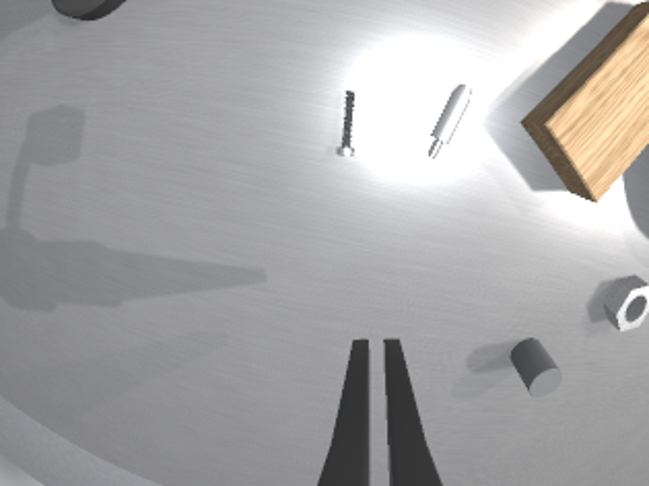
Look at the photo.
Which horizontal and vertical shift centers the end effector on the cylinder?
Answer:
right 0.112 m / down 0.064 m
Lateral shift needed to align the end effector with the nut?
Answer:
right 0.190 m
Give the end-effector-frame move to the block, all three parts.
Answer:
right 0.137 m / up 0.114 m / forward 0.048 m
Looking at the gripper, is the plug off to its left or its right?
Answer:
right
